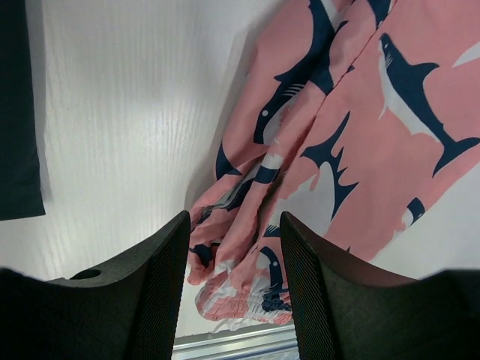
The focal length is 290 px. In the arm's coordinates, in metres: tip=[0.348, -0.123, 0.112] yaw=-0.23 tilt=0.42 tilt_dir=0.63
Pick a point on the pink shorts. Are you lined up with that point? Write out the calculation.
Pink shorts: at (360, 135)
Where the gripper would land: (198, 140)
Offset right in the picture ≈ 0.132 m
Offset up in the picture ≈ -0.001 m
Picture right, in the arm's axes = (cos(yaw), sin(yaw)) = (cos(-0.23), sin(-0.23)) = (0.974, -0.228)
Picture up, in the arm's axes = (-sin(yaw), cos(yaw)) = (0.228, 0.974)
Move = offset right × picture right + offset up × picture up = 0.132 × (0.974, -0.228) + (-0.001) × (0.228, 0.974) = (0.128, -0.031) m
Goal = tip + move = (0.348, -0.123) + (0.128, -0.031) = (0.476, -0.154) m
Length of the move = √(0.128² + (-0.031)²) = 0.132 m
Lined up (within 0.02 m)? 0.132 ≥ 0.02, so no
